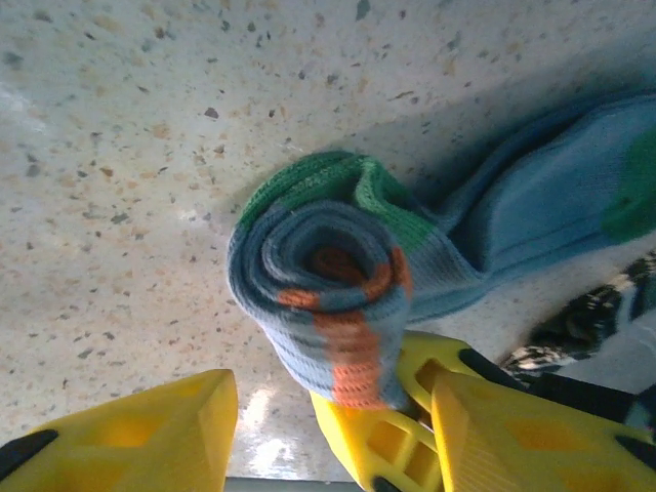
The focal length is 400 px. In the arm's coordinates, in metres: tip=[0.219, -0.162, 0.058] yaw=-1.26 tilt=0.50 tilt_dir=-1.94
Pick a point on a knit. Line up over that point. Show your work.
Knit: pixel (340, 260)
Going straight down, the gripper lands at: (321, 366)
Gap right in the image ≈ 0.012 m
Gap up in the image ≈ 0.016 m
Image right, in the arm's axes = (cos(yaw), sin(yaw)) = (cos(-1.26), sin(-1.26)) = (0.306, -0.952)
Image up, in the arm's axes = (-sin(yaw), cos(yaw)) = (0.952, 0.306)
Move = gap right × image right + gap up × image up = 0.012 × (0.306, -0.952) + 0.016 × (0.952, 0.306) = (0.019, -0.007) m
New position = tip + move = (0.219, -0.162) + (0.019, -0.007) = (0.238, -0.169) m
Length of the move = √(0.019² + (-0.007)²) = 0.02025 m
Lined up to begin with (within 0.02 m)? 0.02025 ≥ 0.02, so no
